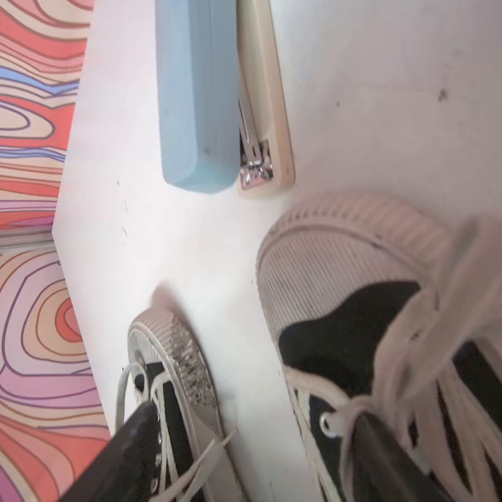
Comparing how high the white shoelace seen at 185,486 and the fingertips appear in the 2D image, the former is lower.
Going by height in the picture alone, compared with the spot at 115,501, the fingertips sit higher.
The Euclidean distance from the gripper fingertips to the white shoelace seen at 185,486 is 6.8 in.
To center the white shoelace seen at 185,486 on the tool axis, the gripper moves 2.0 in left and 6.1 in down.
